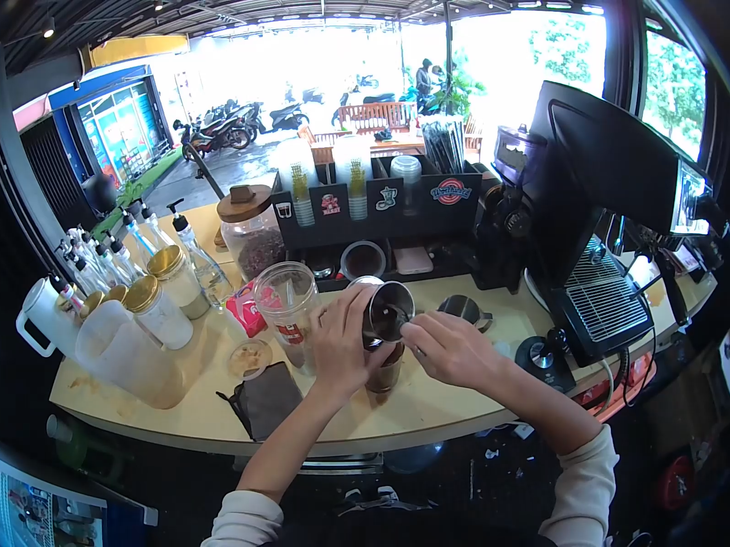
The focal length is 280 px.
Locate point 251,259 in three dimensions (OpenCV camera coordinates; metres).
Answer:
(-0.264, -0.034, 0.615)

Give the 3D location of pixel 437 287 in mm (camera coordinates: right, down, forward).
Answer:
(161, 31, 609)

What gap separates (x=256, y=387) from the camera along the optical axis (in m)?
0.458

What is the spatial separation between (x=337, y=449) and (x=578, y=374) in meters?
0.734

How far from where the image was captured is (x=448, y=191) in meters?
0.512

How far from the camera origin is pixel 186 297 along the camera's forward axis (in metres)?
0.532

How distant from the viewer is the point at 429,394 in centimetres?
45.7

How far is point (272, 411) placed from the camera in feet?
1.393

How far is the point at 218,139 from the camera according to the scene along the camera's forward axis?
5201 millimetres

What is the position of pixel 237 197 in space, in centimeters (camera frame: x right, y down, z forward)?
(-26.0, -16.0, 52.1)

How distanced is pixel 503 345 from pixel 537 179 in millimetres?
331

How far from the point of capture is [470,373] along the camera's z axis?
0.249m

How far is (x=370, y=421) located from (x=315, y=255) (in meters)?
0.396

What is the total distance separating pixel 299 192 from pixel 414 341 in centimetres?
37.0

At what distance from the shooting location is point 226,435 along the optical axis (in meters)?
0.393

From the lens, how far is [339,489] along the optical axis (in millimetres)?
1051

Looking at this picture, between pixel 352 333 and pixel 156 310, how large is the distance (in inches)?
16.13

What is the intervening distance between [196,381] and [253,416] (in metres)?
0.159
